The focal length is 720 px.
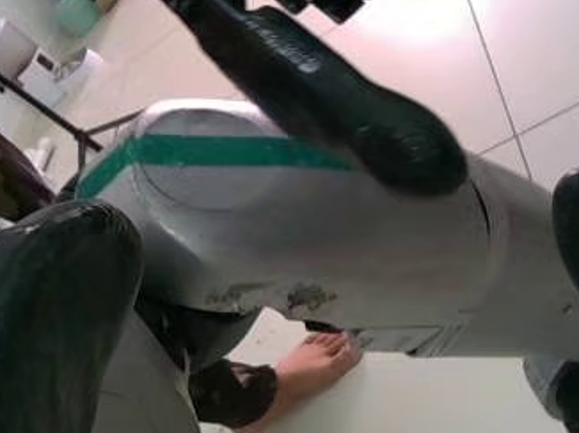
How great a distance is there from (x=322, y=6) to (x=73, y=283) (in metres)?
0.11

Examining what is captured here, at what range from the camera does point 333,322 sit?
0.871 ft

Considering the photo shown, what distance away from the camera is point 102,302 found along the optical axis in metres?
0.10

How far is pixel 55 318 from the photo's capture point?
0.08 metres

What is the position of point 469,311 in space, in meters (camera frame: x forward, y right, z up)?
(0.286, 0.070, -0.037)

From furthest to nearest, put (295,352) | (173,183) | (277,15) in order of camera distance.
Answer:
(295,352) → (173,183) → (277,15)

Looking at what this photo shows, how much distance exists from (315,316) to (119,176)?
3.37 inches

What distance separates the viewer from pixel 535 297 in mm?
299

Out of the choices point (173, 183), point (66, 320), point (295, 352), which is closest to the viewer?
point (66, 320)

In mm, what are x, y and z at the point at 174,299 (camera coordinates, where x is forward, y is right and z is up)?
(244, -39, -27)

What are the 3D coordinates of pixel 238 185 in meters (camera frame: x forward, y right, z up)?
(0.231, -0.016, 0.010)

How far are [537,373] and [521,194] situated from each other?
0.16 metres

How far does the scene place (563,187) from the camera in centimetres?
10.1

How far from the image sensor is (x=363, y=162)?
12.8 cm

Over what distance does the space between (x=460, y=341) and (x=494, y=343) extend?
0.02m

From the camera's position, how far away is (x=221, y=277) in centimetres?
23.9

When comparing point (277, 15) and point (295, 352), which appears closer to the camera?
point (277, 15)

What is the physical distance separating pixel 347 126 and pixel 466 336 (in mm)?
192

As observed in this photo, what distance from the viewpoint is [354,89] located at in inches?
5.07

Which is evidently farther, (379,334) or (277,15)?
(379,334)

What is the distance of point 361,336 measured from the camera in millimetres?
277

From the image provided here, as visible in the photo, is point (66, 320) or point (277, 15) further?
point (277, 15)

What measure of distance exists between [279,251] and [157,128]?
57 millimetres
